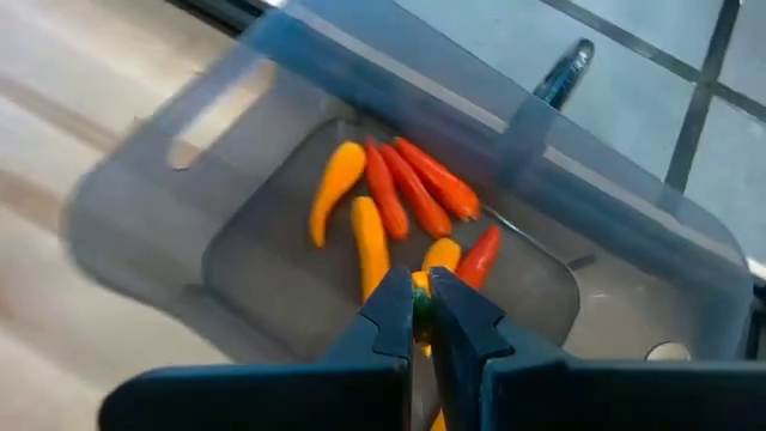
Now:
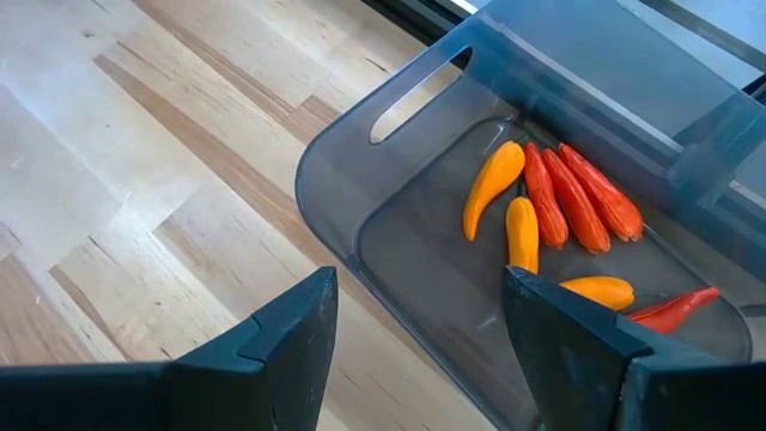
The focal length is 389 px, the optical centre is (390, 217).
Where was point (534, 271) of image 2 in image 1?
[386, 264]
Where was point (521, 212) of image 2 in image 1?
[362, 211]
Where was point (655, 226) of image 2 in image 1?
[491, 203]
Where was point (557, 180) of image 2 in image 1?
[396, 173]
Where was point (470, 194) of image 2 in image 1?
[314, 200]
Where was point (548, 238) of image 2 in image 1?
[393, 231]
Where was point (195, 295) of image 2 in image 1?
[17, 361]
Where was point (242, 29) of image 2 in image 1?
[43, 52]
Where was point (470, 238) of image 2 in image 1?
[320, 244]
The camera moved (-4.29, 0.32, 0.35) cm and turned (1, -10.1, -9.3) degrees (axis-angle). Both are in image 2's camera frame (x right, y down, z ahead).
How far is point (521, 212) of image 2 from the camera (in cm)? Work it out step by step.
In image 1: (362, 211)
Lens distortion: small
Corrected for the turn = (362, 211) rotated by (-1, 10.1, 9.3) degrees = (431, 219)
Disparity in x = 431 - 521 = -90 px
Pixels from centre = 431 - 390 = 41 px
Depth = (focal length * move right - pixels from centre * move ahead) / disparity = (389 * (-4.29) - 41 * 0.35) / (-90) = (-1668.81 - 14.35) / (-90) = -1683.16 / (-90) = 18.7 cm
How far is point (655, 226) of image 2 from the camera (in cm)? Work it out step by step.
In image 1: (491, 203)
Lens distortion: small
Corrected for the turn = (491, 203) rotated by (-1, 10.1, 9.3) degrees = (569, 232)
Disparity in x = 569 - 655 = -86 px
Pixels from centre = 569 - 390 = 179 px
Depth = (focal length * move right - pixels from centre * move ahead) / disparity = (389 * (-4.29) - 179 * 0.35) / (-86) = (-1668.81 - 62.65) / (-86) = -1731.46 / (-86) = 20.1 cm
